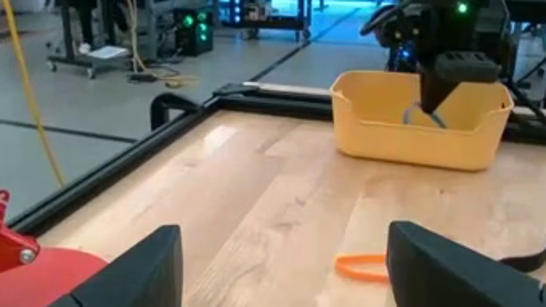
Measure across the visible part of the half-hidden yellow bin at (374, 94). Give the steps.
Physical size: about 18.4 cm
Opposite edges: (333, 110), (502, 129)
Size in pixels = sqrt((502 - 333)^2 + (129 - 110)^2) = 170 px
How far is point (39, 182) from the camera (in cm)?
253.1
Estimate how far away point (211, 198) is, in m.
0.54
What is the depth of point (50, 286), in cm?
35.2
